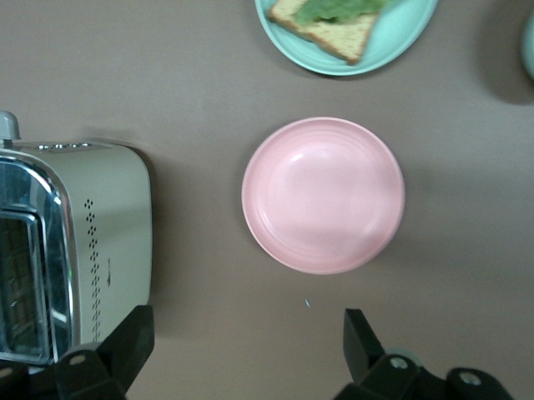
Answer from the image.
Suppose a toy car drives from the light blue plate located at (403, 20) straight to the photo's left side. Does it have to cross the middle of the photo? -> Yes.
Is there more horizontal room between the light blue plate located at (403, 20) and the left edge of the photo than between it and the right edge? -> Yes.
